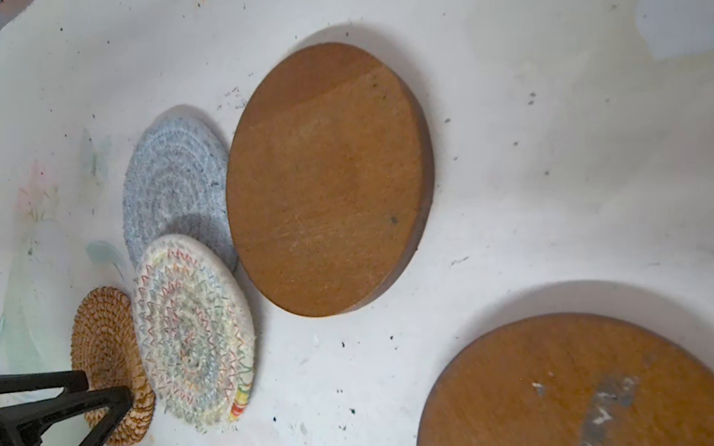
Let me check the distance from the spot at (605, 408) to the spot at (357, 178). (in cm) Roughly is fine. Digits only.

12

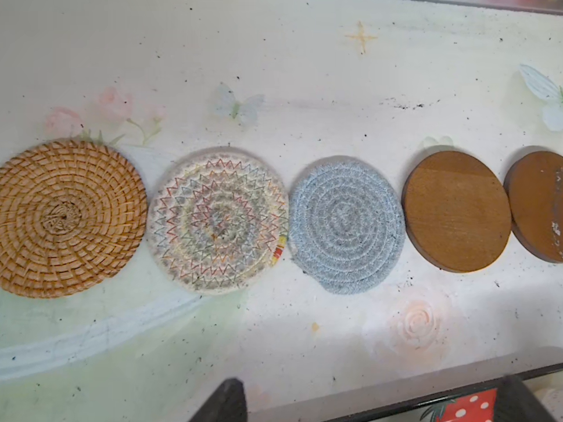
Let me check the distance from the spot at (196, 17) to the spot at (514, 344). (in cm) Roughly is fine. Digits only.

40

